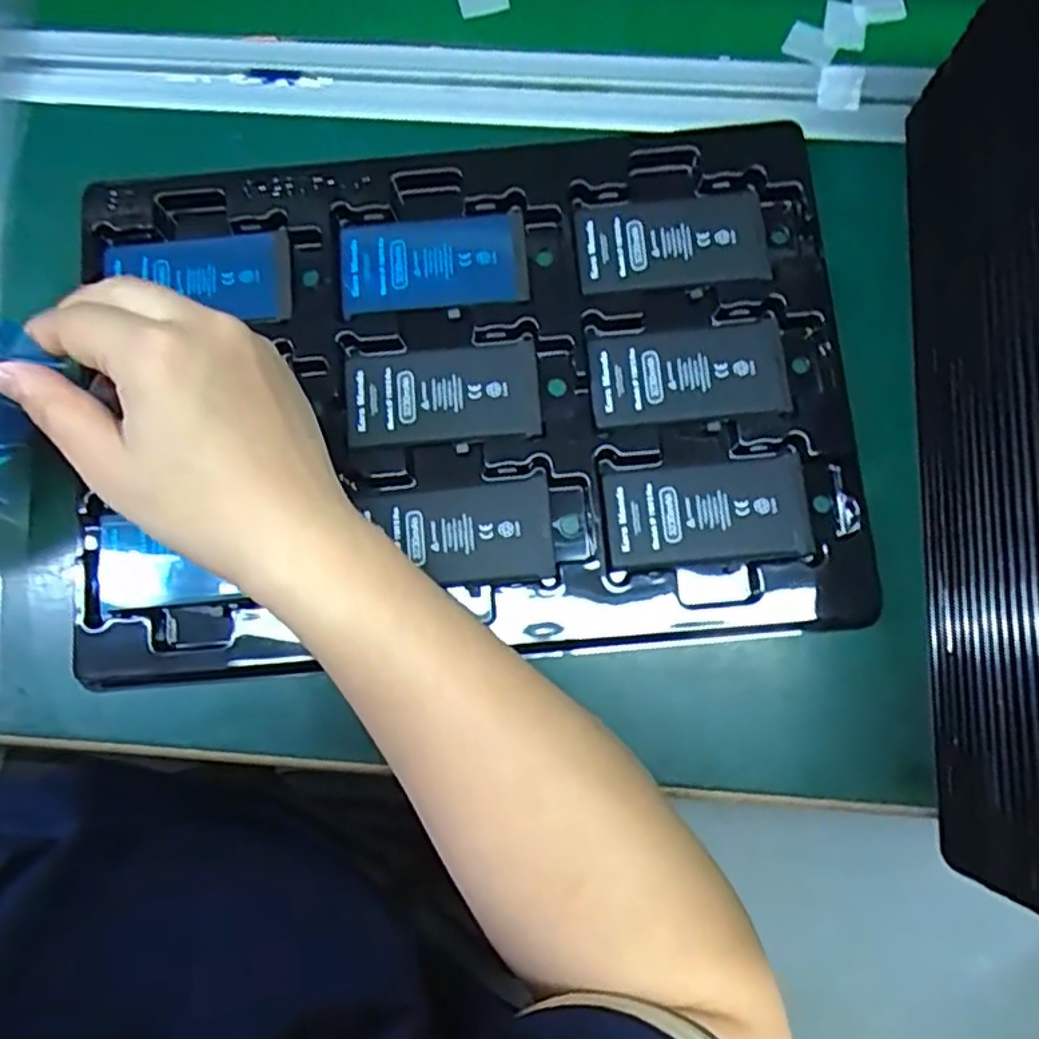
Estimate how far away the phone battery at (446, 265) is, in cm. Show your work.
Opposite edges: (340, 273), (526, 257)
Physical size ~ 8.5 cm
Apparent size = sqrt((526 - 340)**2 + (273 - 257)**2) = 187 px
Focal length ~ 750 px
Depth = focal length * physical size / apparent size = 750 * 8.5 / 187 = 34.1 cm
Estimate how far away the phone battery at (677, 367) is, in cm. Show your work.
Opposite edges: (591, 384), (786, 364)
Physical size ~ 8.6 cm
Apparent size = sqrt((786 - 591)**2 + (384 - 364)**2) = 196 px
Depth = focal length * physical size / apparent size = 750 * 8.6 / 196 = 32.9 cm
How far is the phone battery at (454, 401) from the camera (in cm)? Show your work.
Opposite edges: (346, 401), (538, 387)
Physical size ~ 8.5 cm
Apparent size = sqrt((538 - 346)**2 + (401 - 387)**2) = 193 px
Depth = focal length * physical size / apparent size = 750 * 8.5 / 193 = 33.0 cm
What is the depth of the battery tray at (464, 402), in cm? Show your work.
Opposite edges: (77, 495), (852, 433)
Physical size ~ 34.0 cm
Apparent size = sqrt((852 - 77)**2 + (495 - 433)**2) = 777 px
Depth = focal length * physical size / apparent size = 750 * 34.0 / 777 = 32.8 cm
